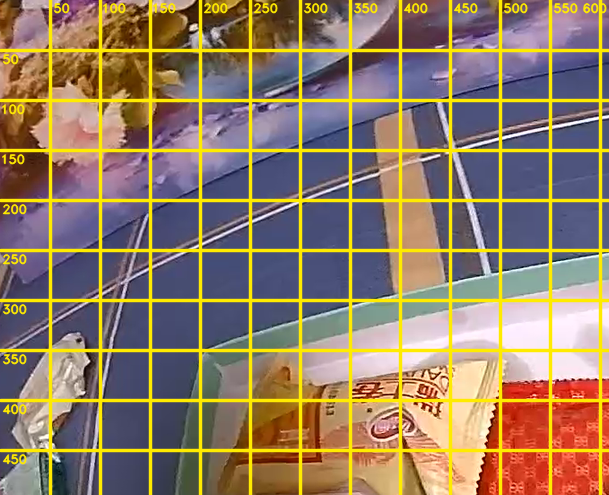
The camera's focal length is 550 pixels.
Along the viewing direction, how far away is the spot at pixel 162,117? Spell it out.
forty centimetres
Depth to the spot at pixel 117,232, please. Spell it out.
forty-six centimetres
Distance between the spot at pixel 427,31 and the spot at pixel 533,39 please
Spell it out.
seven centimetres
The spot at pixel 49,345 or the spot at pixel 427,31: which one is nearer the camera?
the spot at pixel 427,31
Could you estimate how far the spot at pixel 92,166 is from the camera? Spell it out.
forty-two centimetres
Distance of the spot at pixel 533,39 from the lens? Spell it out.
thirty-four centimetres
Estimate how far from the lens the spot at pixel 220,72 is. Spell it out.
thirty-eight centimetres
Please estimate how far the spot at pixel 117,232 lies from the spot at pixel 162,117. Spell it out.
eleven centimetres
